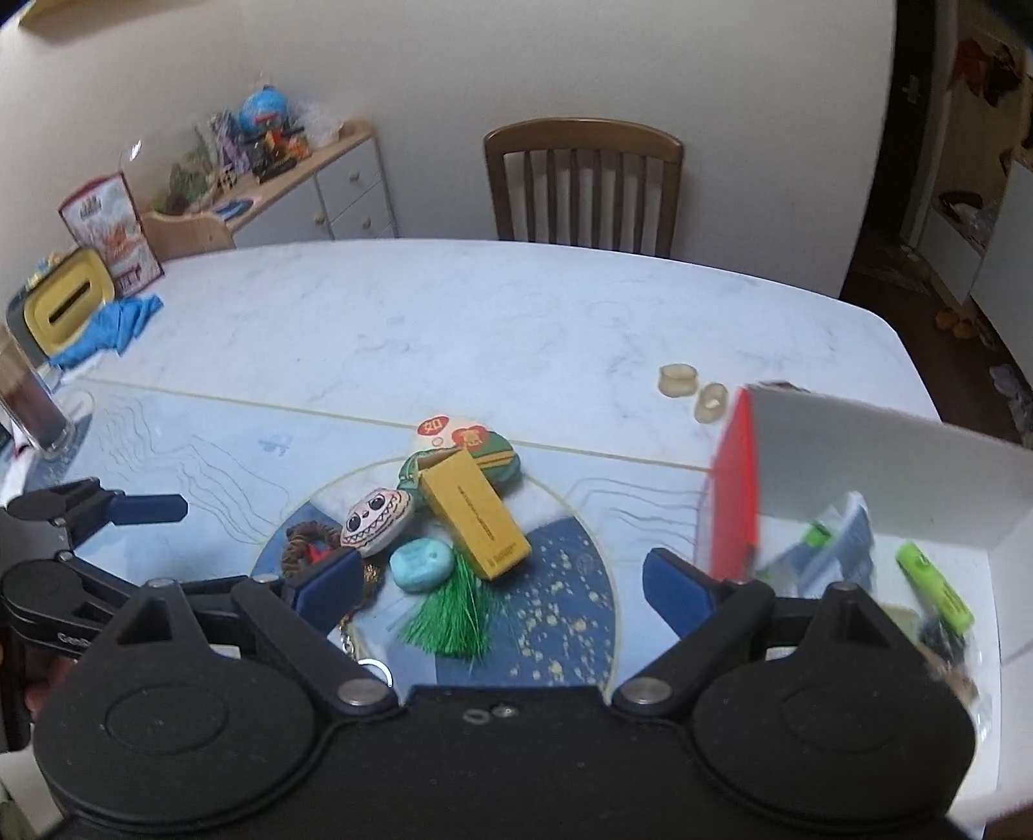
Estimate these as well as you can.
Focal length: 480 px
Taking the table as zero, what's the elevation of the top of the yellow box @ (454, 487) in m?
0.061 m.
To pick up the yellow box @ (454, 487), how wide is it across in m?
0.033 m.
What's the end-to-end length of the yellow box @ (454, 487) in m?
0.071 m.
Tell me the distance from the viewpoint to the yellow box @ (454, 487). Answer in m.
0.269 m.
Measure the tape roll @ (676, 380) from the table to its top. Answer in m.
0.016 m.
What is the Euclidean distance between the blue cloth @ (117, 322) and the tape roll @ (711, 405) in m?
0.772 m.
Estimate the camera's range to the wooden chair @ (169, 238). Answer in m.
0.683 m.
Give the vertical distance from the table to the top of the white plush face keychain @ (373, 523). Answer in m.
0.042 m.
